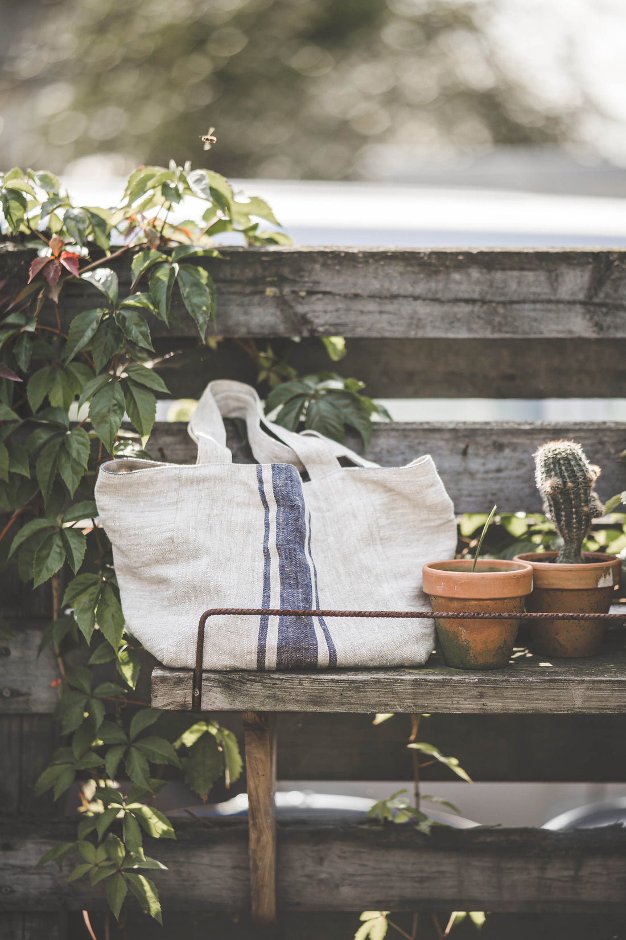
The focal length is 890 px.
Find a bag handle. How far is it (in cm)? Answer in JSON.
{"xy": [257, 433], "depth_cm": 118.0}
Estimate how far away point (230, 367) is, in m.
1.366
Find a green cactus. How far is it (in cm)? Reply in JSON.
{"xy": [568, 494], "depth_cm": 103.9}
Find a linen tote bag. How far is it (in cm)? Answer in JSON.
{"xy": [273, 547], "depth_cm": 102.5}
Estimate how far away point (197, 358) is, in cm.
134.9
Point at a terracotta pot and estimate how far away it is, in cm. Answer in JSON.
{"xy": [481, 599], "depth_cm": 96.7}
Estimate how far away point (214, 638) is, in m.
0.969
